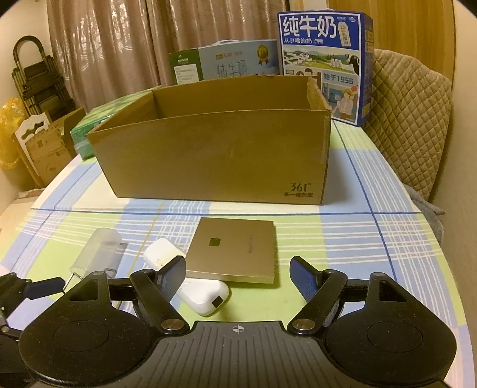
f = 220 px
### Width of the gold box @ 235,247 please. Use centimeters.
Around 9.0 cm.

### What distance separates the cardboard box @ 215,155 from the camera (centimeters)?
Around 25.5 cm.

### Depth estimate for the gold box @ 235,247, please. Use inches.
Around 8.9 in.

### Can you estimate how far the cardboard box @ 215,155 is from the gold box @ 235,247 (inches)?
Around 4.3 in.

